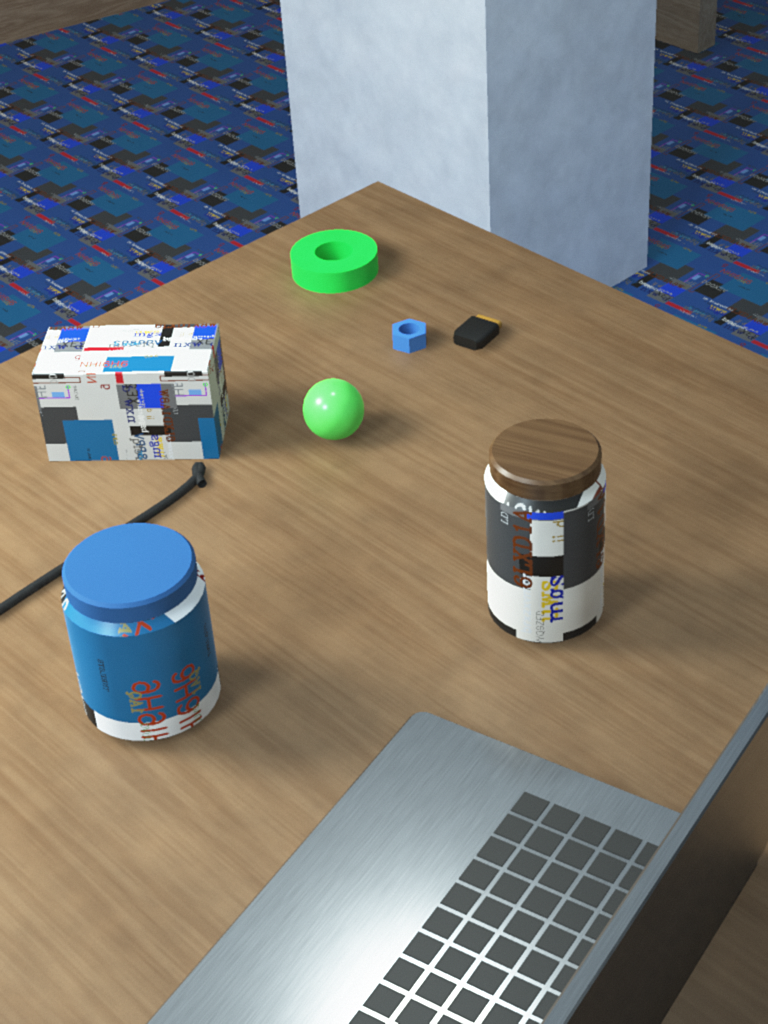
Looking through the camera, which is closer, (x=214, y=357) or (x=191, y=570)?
(x=191, y=570)

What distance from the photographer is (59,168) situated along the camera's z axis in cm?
327.4

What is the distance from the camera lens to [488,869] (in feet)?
3.23

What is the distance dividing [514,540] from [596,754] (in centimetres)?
13.5

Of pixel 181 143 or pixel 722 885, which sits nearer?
pixel 722 885

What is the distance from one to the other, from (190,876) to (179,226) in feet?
7.18

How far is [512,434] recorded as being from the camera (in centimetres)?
110.6

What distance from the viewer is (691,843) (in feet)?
2.48

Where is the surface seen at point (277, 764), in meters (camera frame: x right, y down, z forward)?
(-0.062, 0.148, 1.075)

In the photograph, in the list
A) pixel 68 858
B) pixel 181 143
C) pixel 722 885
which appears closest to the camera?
pixel 722 885

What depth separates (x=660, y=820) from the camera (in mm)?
1008

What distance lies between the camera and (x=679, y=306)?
2.79 metres

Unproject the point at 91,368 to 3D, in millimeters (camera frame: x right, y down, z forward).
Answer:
(-205, -101, 1286)

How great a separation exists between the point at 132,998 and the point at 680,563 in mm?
465

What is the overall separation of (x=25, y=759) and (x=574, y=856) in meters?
0.33

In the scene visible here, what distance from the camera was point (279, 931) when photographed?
96.2cm

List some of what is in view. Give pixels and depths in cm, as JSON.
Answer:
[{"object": "nut", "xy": [409, 336], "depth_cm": 141.3}, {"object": "jar", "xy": [140, 631], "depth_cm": 103.9}]

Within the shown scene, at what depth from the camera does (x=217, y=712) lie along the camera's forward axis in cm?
111.3
